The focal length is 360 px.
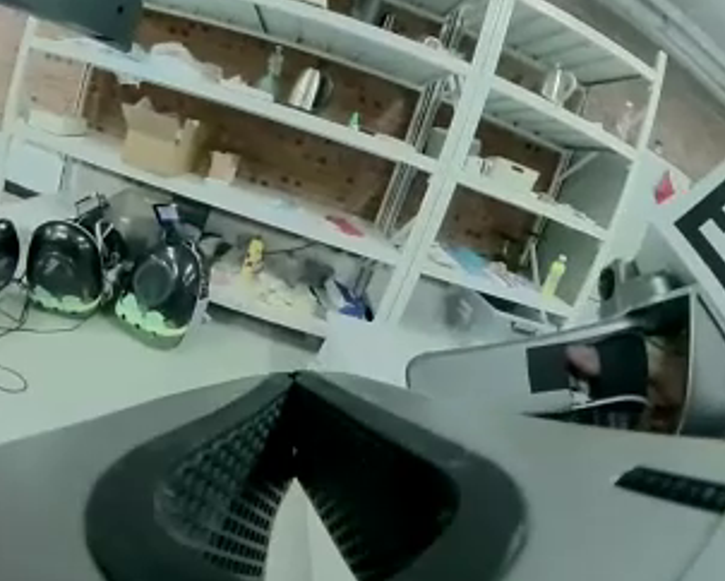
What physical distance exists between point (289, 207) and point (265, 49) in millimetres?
1013

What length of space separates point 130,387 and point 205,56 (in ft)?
5.923

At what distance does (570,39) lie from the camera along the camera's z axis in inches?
59.22

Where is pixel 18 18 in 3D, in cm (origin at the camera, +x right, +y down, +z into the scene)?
(-226.0, -172.6, 128.5)

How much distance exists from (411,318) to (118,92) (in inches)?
89.95

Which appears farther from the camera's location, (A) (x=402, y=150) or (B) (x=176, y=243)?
(A) (x=402, y=150)

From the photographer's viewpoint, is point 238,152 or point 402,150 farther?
point 238,152

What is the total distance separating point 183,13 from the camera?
1.501m

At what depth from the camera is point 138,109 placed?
3.833 feet

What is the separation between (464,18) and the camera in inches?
67.08

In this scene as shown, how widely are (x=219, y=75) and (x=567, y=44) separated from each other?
70.93 inches

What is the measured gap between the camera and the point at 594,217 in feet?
6.420

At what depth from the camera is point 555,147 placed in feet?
7.392

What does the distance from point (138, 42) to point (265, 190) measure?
4.077ft

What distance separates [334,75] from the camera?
1.862 metres

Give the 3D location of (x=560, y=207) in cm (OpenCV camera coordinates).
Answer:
(100.2, -37.1, 175.5)

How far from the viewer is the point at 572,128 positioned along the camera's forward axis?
5.303 feet

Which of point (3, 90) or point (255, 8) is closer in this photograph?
point (255, 8)

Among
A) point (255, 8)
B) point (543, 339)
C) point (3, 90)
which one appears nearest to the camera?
point (543, 339)

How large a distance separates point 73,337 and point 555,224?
2670mm

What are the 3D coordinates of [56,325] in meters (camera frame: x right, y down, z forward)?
(-1.151, 0.198, 1.126)

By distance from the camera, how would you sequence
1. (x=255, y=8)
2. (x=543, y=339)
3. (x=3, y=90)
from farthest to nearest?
(x=3, y=90) → (x=255, y=8) → (x=543, y=339)

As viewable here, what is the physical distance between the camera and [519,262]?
2.454 m
